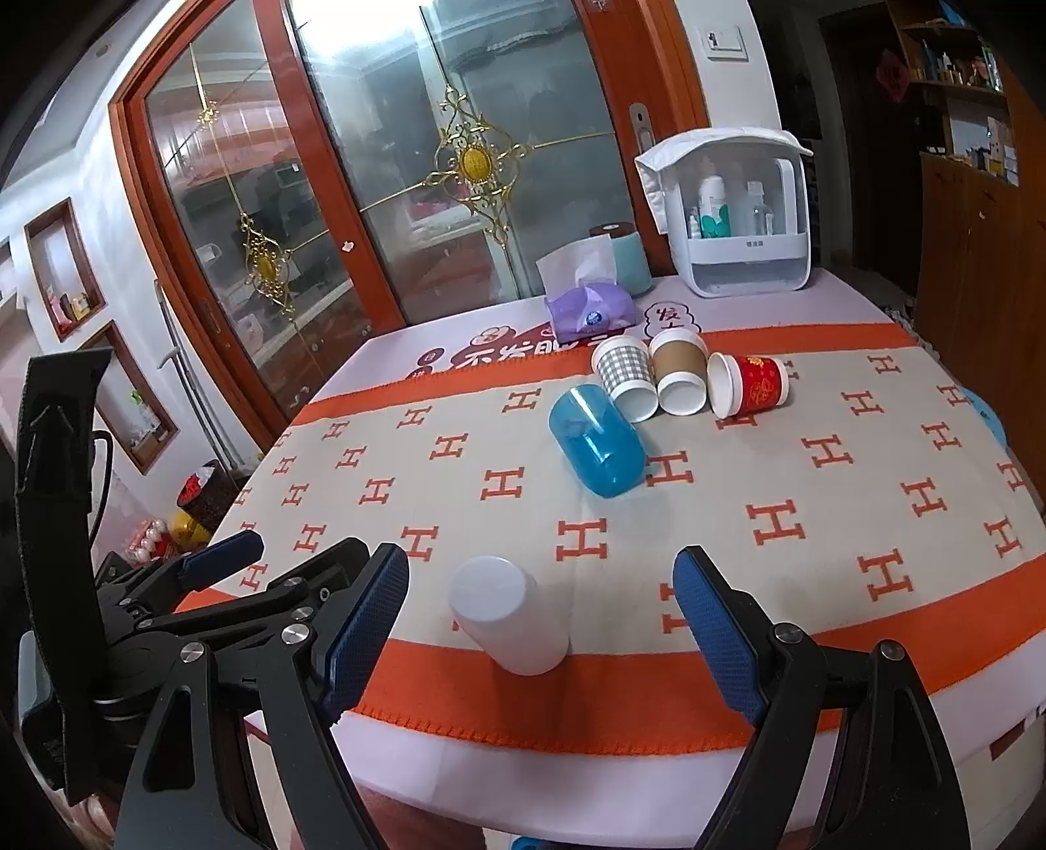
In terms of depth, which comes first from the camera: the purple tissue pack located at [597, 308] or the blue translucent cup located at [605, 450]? the blue translucent cup
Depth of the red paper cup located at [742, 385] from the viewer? 37 cm
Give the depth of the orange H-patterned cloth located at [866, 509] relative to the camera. 28 cm
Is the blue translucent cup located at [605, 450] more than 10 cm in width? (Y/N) N
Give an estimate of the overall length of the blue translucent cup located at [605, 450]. 12 cm
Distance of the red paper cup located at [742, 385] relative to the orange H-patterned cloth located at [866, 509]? 18 cm
